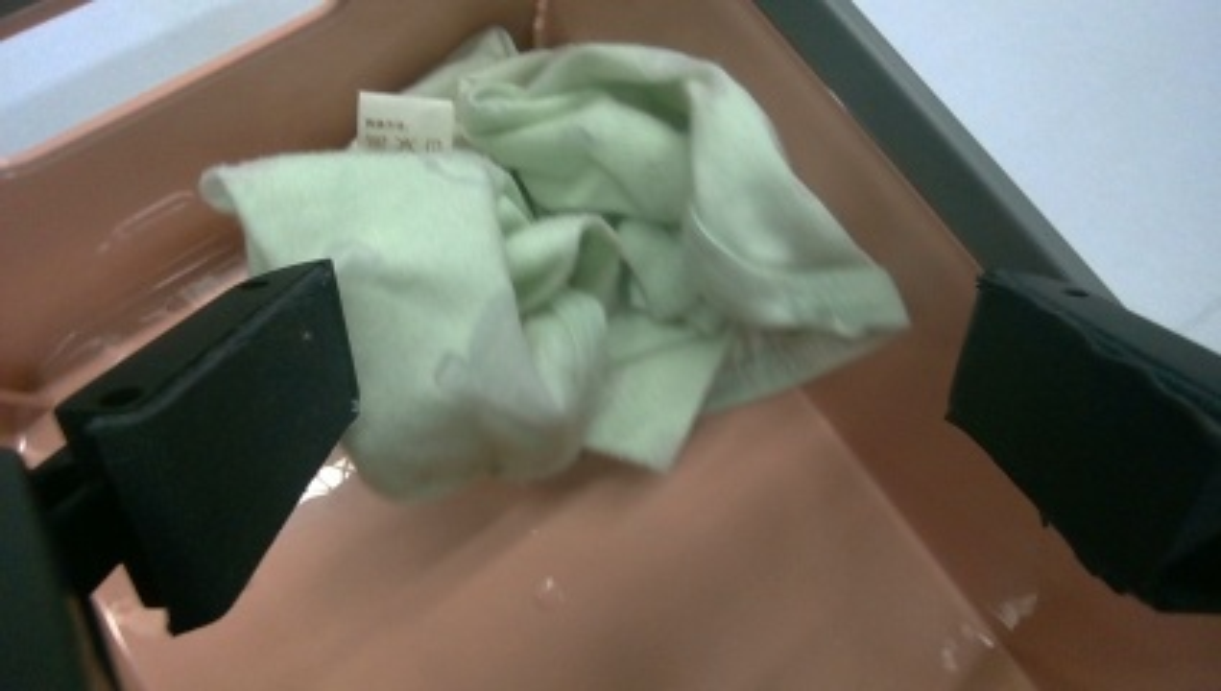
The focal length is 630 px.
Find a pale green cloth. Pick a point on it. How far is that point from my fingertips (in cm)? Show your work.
Where the fingertips would meet: at (638, 318), depth ~ 10.8 cm
Pale green cloth: at (603, 280), depth ~ 13.4 cm
Forward = object depth - fingertip depth = 13.4 - 10.8 = 2.6 cm
Right of the fingertips ~ -0.6 cm
Down from the fingertips ~ -0.9 cm
Straight-line distance = sqrt(forward**2 + right**2 + down**2) = sqrt(2.6**2 + (-0.6)**2 + (-0.9)**2) = 2.8 cm
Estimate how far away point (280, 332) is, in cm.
7.2
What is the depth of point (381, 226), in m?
0.090
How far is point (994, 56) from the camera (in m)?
0.207
